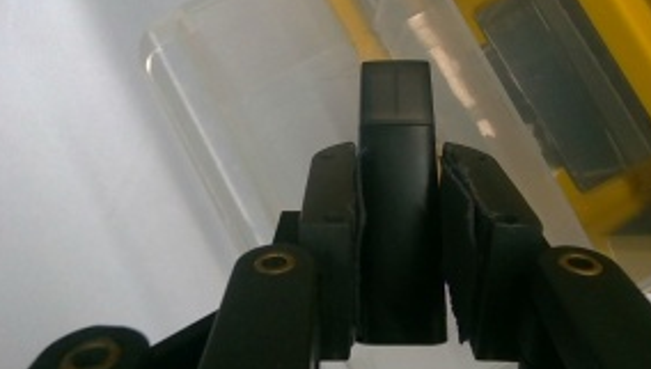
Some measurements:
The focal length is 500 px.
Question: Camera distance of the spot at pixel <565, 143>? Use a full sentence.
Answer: The spot at pixel <565, 143> sits 209 mm from the camera.

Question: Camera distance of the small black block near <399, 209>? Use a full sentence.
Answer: The small black block near <399, 209> sits 91 mm from the camera.

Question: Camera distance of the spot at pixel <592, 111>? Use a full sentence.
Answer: The spot at pixel <592, 111> sits 214 mm from the camera.

